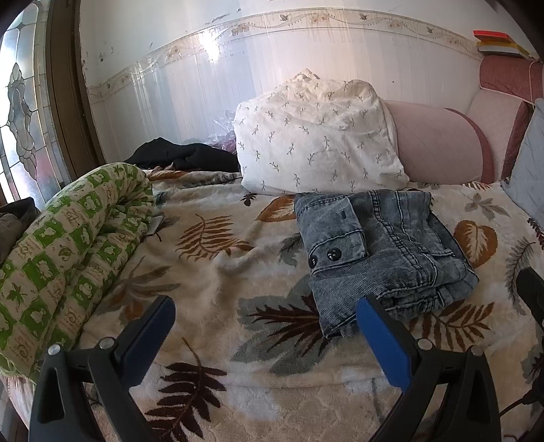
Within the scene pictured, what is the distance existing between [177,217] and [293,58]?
67.3 cm

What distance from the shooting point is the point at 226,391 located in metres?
0.149

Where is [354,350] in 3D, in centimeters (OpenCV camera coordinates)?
(8.2, 12.4, 17.5)

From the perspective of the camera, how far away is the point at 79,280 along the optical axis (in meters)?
0.212

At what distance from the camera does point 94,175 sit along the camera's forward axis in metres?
0.278

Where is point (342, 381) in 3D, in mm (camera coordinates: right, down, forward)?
(65, 141, 149)

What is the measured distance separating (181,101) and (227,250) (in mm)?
772

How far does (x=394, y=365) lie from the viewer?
0.198ft

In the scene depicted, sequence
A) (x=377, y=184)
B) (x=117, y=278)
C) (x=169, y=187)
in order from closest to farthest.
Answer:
(x=117, y=278)
(x=377, y=184)
(x=169, y=187)

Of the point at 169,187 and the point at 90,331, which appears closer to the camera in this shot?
the point at 90,331

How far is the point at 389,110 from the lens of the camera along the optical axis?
1.566 ft

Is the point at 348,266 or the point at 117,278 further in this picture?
the point at 117,278

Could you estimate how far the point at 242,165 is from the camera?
0.488m

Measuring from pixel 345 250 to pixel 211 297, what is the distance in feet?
0.524

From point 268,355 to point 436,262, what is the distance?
0.639 feet

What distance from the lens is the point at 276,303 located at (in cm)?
24.0

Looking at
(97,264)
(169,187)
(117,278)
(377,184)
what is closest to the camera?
(97,264)

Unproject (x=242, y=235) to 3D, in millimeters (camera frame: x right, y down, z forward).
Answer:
(-47, 24, 352)

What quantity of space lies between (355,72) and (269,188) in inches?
23.16

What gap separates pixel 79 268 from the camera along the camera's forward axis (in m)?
0.225

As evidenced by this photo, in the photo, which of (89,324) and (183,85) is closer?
(89,324)

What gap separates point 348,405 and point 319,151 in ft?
1.380

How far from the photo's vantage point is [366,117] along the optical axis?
0.445 meters
